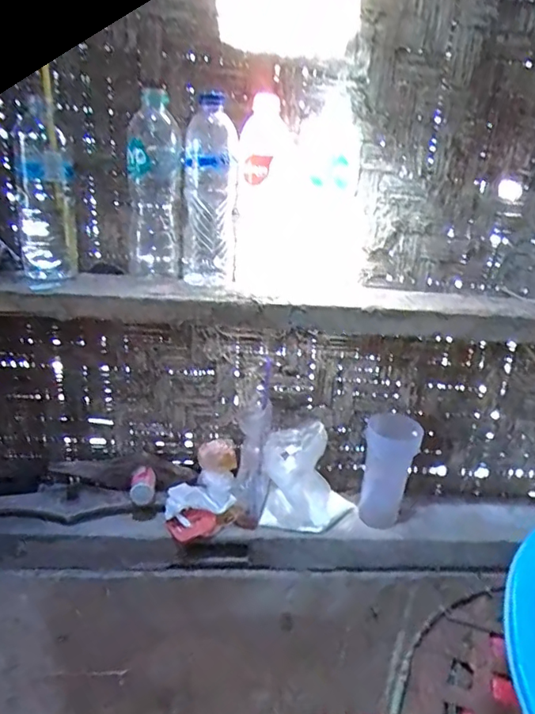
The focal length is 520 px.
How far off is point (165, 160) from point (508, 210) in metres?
0.444

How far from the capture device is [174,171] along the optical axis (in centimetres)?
60.8

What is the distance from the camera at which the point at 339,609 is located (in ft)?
2.691

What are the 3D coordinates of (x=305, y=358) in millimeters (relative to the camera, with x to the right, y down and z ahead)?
(57, 2, 771)

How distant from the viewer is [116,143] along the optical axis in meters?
0.618

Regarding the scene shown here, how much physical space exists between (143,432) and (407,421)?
0.398 m

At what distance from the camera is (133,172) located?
57.8cm

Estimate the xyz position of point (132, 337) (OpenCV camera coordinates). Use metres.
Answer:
(-0.191, -0.027, 0.738)

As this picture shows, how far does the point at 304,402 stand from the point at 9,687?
643 millimetres

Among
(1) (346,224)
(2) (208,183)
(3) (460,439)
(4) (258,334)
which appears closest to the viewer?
(2) (208,183)

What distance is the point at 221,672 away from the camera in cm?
84.9

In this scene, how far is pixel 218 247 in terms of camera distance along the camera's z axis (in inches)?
26.11

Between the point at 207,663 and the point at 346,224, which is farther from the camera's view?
the point at 207,663

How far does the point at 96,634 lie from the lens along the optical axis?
0.784 meters

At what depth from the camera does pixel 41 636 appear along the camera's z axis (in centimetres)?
77.1

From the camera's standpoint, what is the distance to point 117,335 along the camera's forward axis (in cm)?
72.7

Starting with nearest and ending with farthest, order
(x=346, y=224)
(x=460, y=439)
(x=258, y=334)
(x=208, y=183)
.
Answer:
(x=208, y=183)
(x=346, y=224)
(x=258, y=334)
(x=460, y=439)

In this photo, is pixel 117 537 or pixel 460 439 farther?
pixel 460 439

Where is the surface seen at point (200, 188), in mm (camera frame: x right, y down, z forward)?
(-80, -200, 621)

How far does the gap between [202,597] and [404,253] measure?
584mm

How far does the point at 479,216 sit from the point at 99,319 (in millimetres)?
516

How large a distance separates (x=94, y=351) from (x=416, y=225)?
48.3 cm

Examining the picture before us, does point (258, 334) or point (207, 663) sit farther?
point (207, 663)
